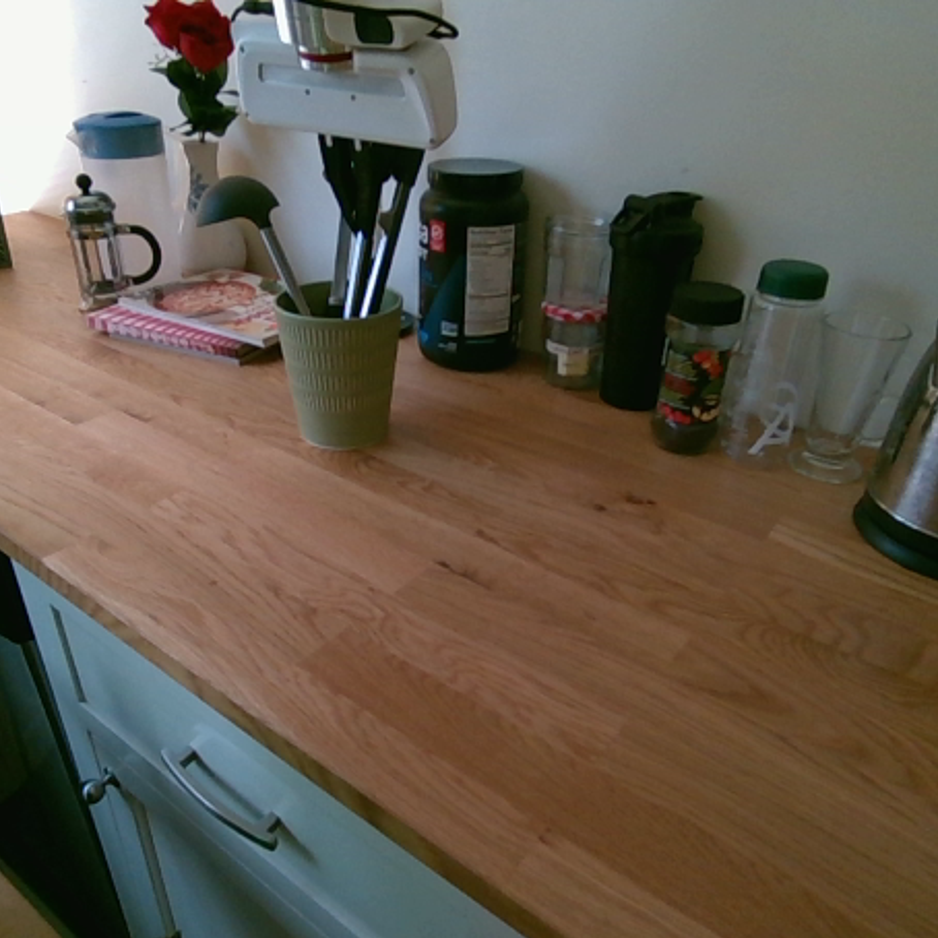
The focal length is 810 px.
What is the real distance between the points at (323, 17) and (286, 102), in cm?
10.3
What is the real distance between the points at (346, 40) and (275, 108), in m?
0.116
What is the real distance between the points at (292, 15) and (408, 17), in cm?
8.9
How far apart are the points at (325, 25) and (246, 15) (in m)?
0.109
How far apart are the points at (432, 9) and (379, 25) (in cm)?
5.0
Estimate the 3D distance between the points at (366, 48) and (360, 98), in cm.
5.0
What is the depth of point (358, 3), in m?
0.598
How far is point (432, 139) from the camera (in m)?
0.652
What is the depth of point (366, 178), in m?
0.722
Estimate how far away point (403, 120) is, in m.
0.654
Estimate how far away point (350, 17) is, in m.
0.601
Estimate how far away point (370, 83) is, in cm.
64.9
